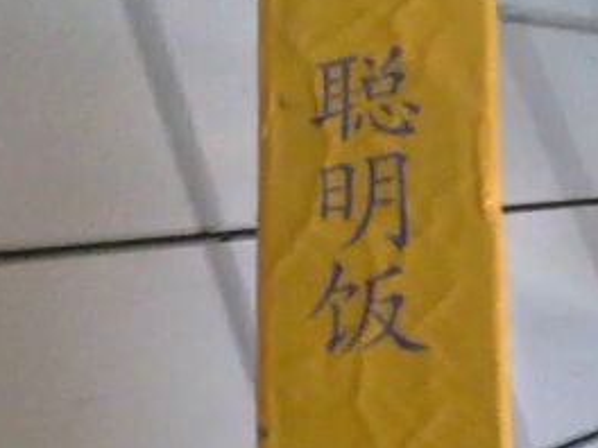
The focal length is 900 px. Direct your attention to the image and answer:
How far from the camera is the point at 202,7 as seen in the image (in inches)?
12.77

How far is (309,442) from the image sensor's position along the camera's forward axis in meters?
0.061

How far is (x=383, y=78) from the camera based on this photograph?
0.219ft

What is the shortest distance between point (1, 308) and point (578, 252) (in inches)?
9.92

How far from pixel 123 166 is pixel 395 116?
0.220m

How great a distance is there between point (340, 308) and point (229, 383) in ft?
0.676

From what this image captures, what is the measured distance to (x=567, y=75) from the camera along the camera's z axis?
447 mm

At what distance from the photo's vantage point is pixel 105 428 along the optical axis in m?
0.237

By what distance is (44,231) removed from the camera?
25.3 centimetres

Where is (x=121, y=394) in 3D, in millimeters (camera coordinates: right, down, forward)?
(-48, 46, 244)

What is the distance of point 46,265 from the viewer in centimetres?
24.9

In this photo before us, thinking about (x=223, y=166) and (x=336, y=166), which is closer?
(x=336, y=166)

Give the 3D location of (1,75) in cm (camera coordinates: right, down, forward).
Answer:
(-8.4, -4.1, 26.7)

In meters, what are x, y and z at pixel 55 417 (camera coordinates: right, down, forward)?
(-0.062, 0.050, 0.232)

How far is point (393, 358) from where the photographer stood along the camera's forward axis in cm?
6.1

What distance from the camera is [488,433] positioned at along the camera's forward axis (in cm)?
5.9

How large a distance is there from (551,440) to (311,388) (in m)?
0.292

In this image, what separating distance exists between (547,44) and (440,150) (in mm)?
408
